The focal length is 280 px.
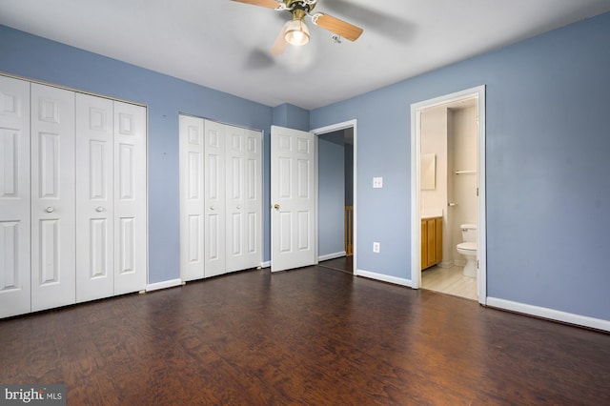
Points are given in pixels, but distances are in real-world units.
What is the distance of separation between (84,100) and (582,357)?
4.53 m

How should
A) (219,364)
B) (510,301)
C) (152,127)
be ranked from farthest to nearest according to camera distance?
(152,127) > (510,301) > (219,364)

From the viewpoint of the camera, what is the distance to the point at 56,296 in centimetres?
259

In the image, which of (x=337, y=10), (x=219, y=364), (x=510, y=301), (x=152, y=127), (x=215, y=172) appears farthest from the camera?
(x=215, y=172)

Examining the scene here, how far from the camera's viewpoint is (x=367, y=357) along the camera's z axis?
1.81 metres

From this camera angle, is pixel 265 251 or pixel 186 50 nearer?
pixel 186 50

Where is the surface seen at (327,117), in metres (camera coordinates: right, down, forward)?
(0.34, -1.31, 4.29)

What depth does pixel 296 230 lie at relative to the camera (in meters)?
4.24

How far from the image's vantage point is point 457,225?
449cm

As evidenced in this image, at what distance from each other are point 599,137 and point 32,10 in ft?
14.9

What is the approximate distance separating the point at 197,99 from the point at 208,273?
7.29 ft

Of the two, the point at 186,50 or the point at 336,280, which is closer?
the point at 186,50

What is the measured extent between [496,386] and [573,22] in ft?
9.35

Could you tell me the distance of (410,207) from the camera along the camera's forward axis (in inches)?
130

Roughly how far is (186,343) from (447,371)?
173cm

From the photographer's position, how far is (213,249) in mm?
3695

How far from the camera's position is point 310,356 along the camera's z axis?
1.83 metres

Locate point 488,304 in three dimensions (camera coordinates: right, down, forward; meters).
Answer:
(1.77, 0.98, 2.70)

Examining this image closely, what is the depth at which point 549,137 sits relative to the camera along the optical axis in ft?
7.90

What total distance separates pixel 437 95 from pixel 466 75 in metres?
0.32

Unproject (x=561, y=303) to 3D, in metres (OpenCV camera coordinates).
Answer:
(2.15, 0.84, 2.34)

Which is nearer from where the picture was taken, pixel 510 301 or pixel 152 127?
pixel 510 301

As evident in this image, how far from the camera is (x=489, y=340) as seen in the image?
2.04 metres
